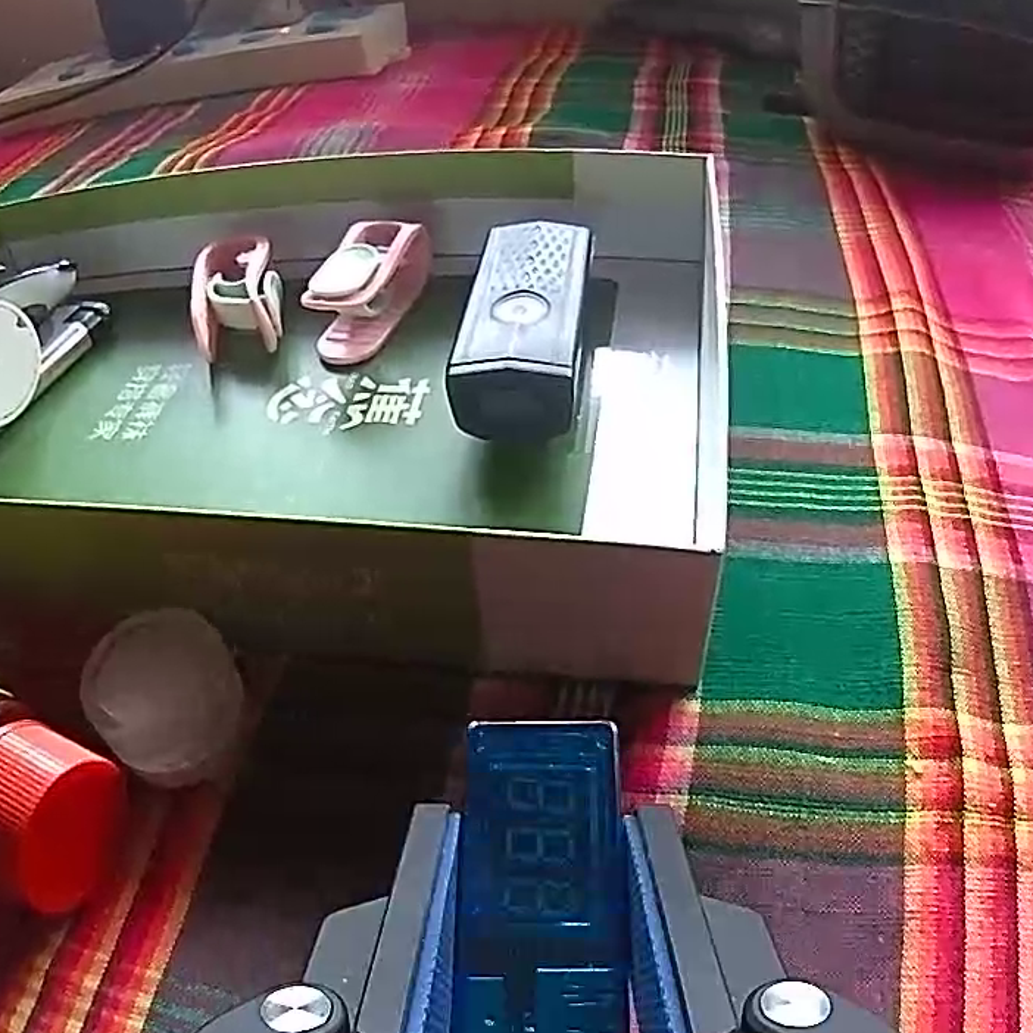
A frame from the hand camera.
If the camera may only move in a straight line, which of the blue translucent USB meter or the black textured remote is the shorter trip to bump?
The blue translucent USB meter.
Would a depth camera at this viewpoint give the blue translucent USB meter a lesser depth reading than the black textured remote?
Yes.
